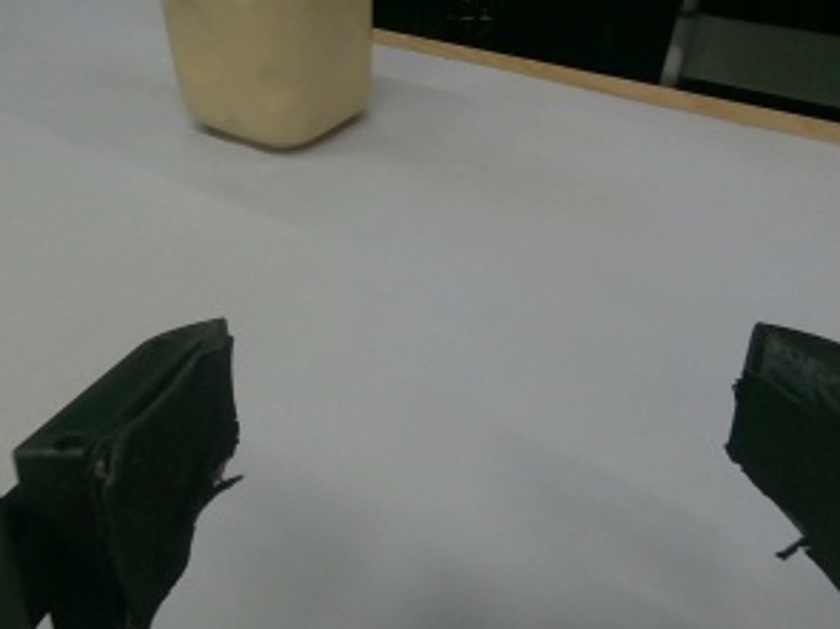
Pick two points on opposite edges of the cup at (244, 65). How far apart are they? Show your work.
Actual size ~ 9.9 cm
Edge pixels: (175, 65), (371, 65)
Size in the image = 371 - 175 = 196 px
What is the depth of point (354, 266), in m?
0.243
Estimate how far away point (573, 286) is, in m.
0.237
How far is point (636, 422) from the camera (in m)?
0.186
